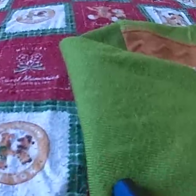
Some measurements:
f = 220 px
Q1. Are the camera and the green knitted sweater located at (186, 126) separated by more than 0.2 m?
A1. Nope.

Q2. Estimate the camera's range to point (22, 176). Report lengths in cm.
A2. 11.9 cm.

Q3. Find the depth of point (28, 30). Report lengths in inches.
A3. 9.9 in.

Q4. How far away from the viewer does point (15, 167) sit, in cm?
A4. 12.2 cm.

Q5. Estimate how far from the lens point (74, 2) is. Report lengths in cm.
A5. 32.0 cm.

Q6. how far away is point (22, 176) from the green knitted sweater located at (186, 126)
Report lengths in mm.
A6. 113 mm.

